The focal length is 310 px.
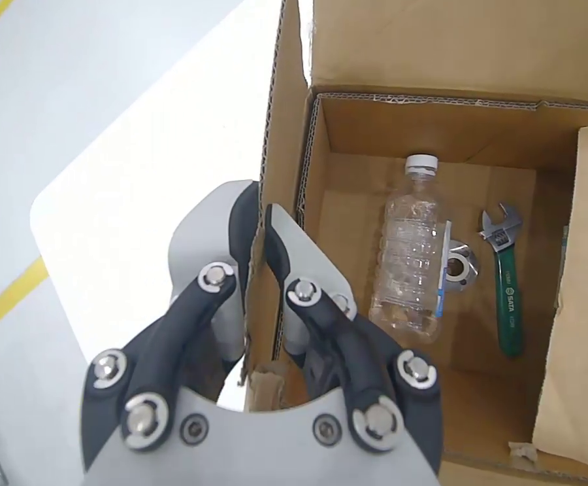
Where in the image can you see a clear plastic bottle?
(409,267)

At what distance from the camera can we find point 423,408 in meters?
0.073

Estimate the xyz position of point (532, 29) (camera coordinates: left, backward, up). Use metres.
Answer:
(-0.138, -0.169, 0.121)

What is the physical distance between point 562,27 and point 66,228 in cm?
64.0

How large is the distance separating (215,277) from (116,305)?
466 millimetres

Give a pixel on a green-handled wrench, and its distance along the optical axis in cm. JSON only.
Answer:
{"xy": [506, 294], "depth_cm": 29.8}

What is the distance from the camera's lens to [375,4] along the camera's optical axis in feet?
0.585

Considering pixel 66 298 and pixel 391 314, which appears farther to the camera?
pixel 66 298

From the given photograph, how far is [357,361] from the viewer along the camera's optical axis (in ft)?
0.250

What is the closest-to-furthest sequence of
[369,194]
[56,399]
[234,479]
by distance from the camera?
[234,479] → [369,194] → [56,399]

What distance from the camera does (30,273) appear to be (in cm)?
128.3

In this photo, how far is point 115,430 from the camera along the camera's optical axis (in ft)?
0.204

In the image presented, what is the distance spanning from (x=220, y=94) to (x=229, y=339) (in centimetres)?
42.3

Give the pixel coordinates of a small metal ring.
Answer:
(460, 267)

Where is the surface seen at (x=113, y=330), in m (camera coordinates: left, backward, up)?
(0.281, -0.471, -0.138)

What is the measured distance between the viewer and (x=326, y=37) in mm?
191

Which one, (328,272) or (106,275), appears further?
(106,275)

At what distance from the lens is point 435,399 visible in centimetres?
7.4

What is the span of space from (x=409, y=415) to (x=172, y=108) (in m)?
0.493

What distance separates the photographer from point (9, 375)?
130.6cm
